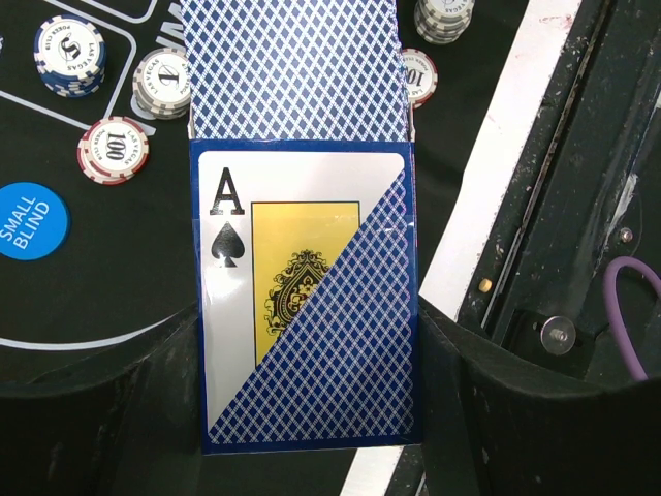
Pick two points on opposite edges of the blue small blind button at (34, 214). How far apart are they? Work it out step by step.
Real span ≈ 5.0 cm
Opposite edges: (34, 183), (34, 259)
Span in the image = 259 − 183 = 76 px
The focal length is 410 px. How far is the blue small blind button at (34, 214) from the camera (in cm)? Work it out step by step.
Depth = focal length × real span ÷ span in the image = 410 × 5.0 ÷ 76 = 27.0 cm
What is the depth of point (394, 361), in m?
0.115
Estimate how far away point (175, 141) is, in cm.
27.5
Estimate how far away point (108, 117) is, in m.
0.263
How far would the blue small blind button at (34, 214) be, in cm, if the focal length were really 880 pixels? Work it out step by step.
Depth = focal length × real span ÷ span in the image = 880 × 5.0 ÷ 76 = 57.9 cm
